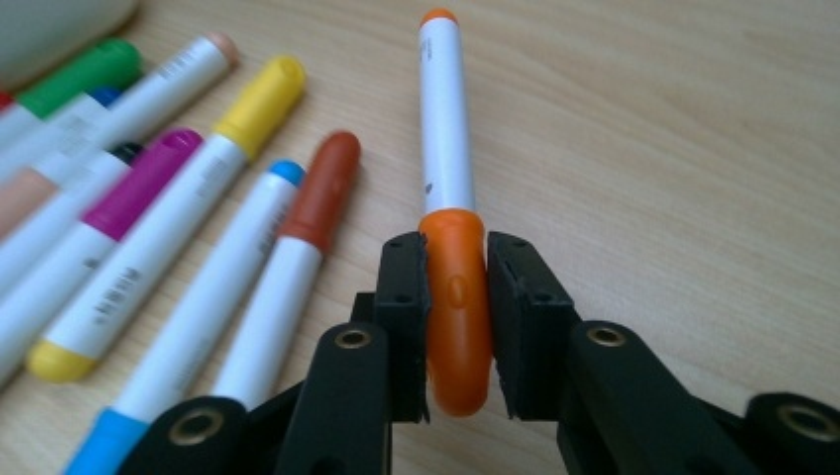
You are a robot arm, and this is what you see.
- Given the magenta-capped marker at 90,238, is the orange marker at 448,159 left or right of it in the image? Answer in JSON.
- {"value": "right"}
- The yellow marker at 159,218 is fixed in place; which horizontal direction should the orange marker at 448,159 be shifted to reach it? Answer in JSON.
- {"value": "left"}
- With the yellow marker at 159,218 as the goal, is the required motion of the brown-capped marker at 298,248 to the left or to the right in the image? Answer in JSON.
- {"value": "left"}
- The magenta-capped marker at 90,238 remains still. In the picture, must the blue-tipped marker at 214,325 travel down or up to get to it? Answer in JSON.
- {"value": "up"}
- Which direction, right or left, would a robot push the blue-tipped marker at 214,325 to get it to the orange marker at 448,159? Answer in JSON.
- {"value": "right"}
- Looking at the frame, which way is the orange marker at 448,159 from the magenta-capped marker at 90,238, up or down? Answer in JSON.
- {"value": "up"}
